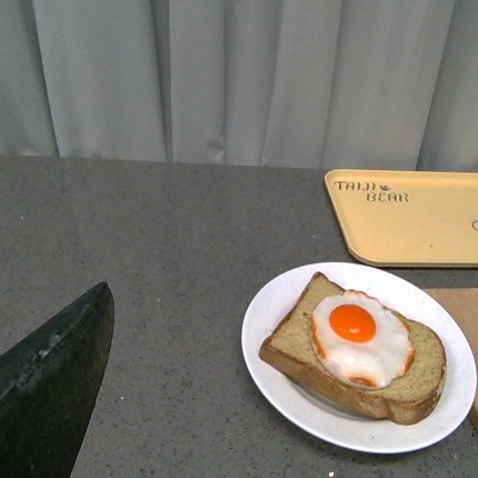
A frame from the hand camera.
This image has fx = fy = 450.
In its own frame, the gripper should go toward the plate seen at [318, 416] by 3.9 cm to the right and 23.4 cm down.
Looking down the gripper's axis, the fingertips are behind the plate seen at [318, 416] by 13.8 cm.
